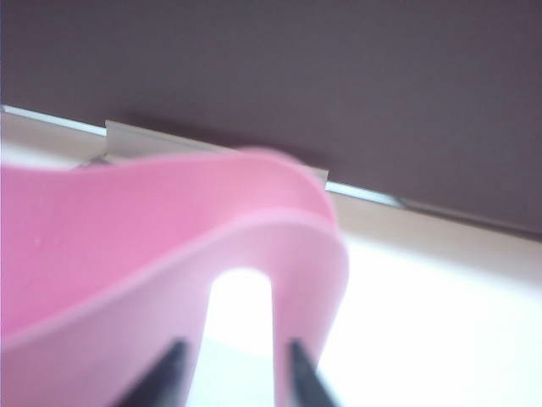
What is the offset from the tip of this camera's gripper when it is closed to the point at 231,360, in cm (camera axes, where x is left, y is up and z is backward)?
(2.8, -9.7, -23.1)

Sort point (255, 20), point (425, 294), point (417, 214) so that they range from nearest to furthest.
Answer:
point (425, 294) < point (255, 20) < point (417, 214)

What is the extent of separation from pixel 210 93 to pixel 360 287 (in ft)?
1.116

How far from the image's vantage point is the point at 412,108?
0.474m

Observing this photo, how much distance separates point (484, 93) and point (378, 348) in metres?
0.306

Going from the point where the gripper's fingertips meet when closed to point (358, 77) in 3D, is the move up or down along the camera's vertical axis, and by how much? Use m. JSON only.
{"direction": "up", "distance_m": 0.190}

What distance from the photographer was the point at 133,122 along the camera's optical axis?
2.086 feet

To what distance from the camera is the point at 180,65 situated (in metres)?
0.547

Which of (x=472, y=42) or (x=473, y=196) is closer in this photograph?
(x=472, y=42)

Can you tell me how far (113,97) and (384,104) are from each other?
421 millimetres

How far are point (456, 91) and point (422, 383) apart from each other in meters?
0.317

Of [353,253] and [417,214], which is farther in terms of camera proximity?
[417,214]

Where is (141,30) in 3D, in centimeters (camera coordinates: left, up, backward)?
(18.5, 23.8, -53.5)

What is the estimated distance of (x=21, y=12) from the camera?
0.586 metres

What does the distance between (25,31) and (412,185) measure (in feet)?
2.085

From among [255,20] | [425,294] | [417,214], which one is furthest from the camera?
[417,214]

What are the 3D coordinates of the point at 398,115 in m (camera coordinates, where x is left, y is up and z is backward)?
(-0.154, 0.108, -0.485)

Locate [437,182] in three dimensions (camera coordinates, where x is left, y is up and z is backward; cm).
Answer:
(-21.6, 2.6, -51.8)

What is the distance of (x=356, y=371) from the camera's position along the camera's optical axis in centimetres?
32.5

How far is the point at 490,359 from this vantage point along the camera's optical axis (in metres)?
0.345

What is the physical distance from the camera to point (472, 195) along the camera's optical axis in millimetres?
512

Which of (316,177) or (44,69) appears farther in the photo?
(44,69)

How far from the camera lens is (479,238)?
1.688 ft

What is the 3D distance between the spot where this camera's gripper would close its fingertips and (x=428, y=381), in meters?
0.285

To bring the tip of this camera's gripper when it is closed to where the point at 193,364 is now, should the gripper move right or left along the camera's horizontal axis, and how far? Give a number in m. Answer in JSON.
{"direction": "left", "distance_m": 0.055}

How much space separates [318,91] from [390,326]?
29.8 cm

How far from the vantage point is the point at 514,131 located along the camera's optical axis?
0.450 meters
